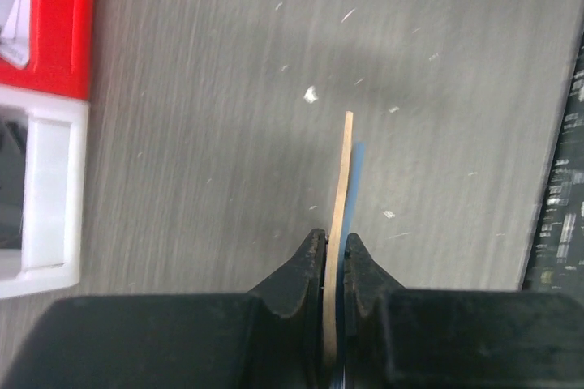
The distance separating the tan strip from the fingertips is 4.0 cm.
